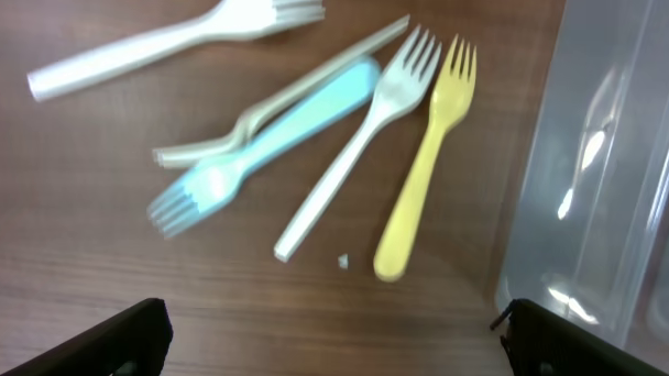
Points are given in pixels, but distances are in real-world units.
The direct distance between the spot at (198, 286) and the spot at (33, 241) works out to 10 centimetres.
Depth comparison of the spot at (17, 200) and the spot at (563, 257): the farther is the spot at (563, 257).
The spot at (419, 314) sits 25 centimetres from the camera.
